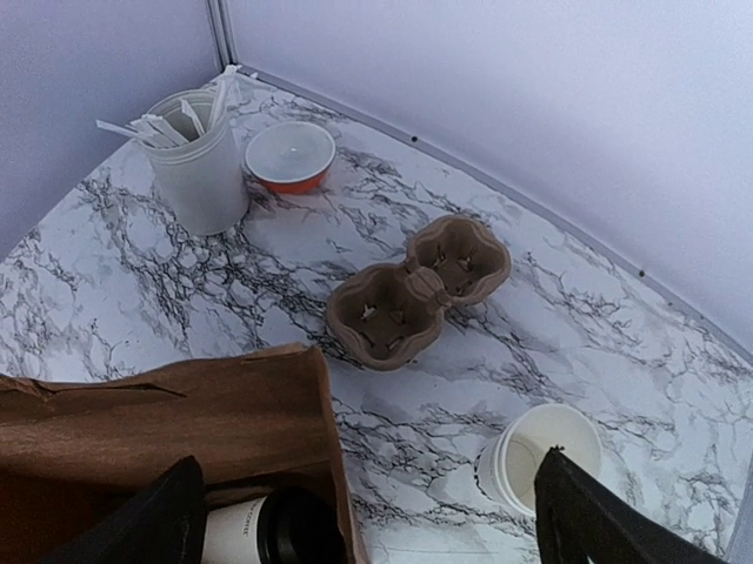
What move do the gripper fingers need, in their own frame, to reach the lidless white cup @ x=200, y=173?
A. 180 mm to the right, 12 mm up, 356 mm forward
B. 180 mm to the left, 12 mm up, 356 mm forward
B.
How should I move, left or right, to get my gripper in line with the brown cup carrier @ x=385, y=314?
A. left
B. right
B.
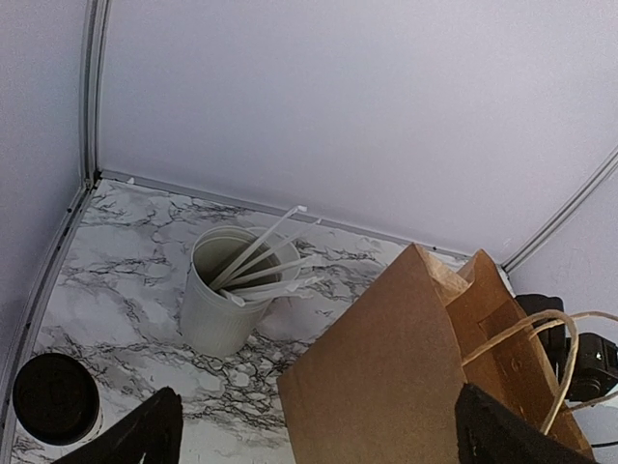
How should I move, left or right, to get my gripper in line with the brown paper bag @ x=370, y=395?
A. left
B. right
B.
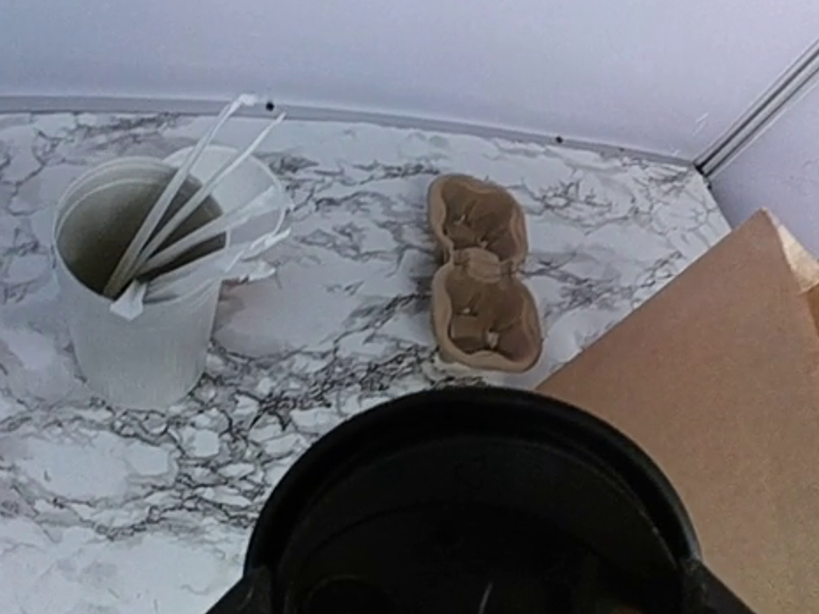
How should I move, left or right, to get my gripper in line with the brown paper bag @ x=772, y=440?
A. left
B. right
B.
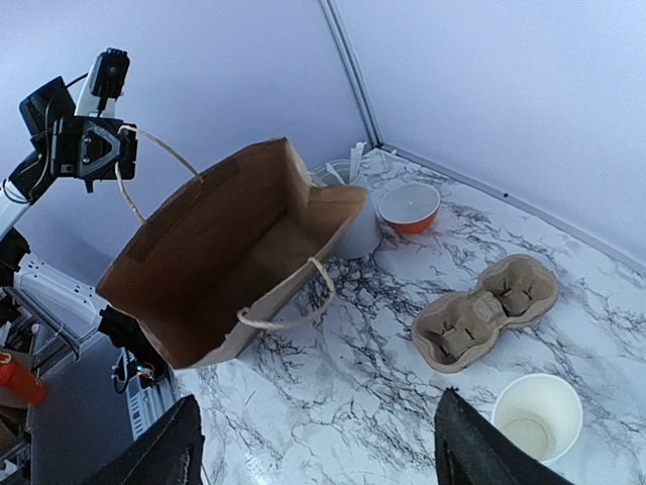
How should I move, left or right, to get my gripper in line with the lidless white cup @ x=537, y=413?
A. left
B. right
B.
